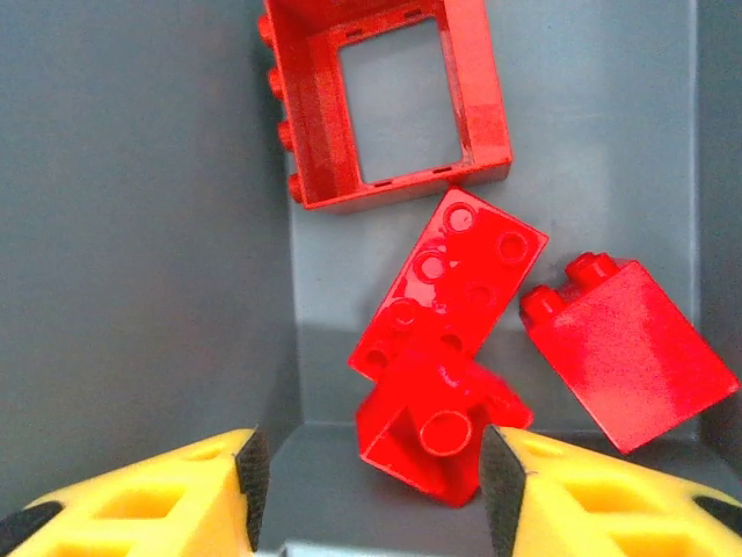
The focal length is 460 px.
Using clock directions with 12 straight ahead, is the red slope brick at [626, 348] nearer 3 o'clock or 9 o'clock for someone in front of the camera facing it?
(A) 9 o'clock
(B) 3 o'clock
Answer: A
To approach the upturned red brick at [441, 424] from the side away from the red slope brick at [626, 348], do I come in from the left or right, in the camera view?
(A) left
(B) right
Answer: A
